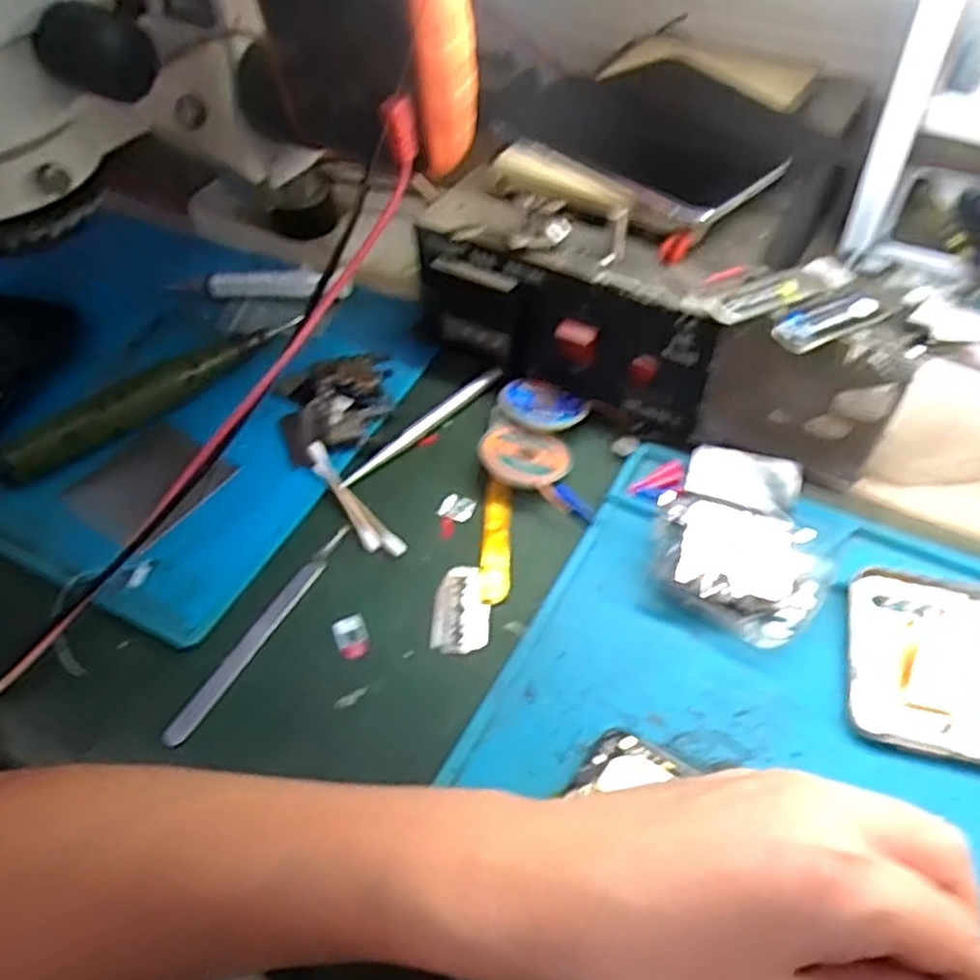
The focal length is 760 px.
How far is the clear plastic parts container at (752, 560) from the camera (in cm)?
33.8
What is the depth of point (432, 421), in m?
0.412
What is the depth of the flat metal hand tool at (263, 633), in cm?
33.8
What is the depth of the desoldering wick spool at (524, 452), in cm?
38.4
